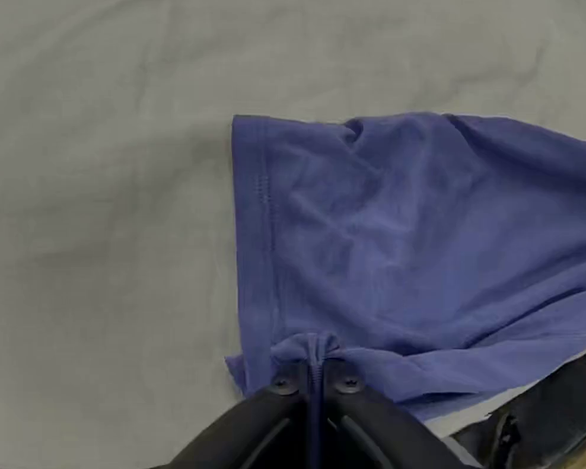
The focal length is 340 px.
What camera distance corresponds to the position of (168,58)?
0.644 ft

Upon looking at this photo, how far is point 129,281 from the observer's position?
0.560 feet

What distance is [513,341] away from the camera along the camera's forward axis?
0.163 meters

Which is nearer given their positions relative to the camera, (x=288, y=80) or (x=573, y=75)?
(x=288, y=80)

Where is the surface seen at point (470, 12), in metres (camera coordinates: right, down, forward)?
(0.199, -0.251, 0.292)

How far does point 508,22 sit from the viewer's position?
308 mm

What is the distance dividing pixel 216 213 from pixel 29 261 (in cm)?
11.9

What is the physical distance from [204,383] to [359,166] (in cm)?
14.5

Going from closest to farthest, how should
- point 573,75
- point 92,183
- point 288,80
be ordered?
1. point 92,183
2. point 288,80
3. point 573,75

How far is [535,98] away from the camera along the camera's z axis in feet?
0.829

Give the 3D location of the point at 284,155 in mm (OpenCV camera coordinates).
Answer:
(-5, -43, 182)

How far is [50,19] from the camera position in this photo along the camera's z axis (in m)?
0.197

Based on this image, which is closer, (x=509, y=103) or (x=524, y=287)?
(x=524, y=287)

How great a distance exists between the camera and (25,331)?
0.156m

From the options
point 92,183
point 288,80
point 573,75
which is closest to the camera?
point 92,183

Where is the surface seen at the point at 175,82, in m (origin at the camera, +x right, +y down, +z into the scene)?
(-0.075, -0.094, 0.190)

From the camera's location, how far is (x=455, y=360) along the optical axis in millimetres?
156

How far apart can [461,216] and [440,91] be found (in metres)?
0.107

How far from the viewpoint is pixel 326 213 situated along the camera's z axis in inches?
6.95

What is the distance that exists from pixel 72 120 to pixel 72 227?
6.6cm

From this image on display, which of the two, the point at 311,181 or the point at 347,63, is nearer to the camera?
the point at 311,181

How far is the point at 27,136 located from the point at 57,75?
5.3 centimetres

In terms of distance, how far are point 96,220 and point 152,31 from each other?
14.4 centimetres
